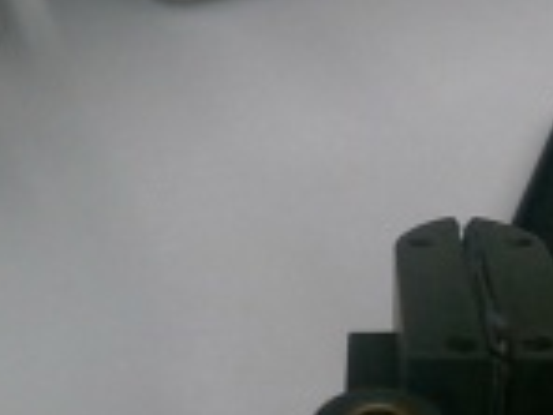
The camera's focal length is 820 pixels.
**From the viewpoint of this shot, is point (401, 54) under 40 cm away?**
yes

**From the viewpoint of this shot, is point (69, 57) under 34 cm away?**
yes

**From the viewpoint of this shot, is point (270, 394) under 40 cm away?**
yes

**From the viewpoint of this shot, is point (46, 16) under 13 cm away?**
no

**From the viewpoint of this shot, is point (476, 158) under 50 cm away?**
yes

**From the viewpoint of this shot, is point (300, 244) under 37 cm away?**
yes

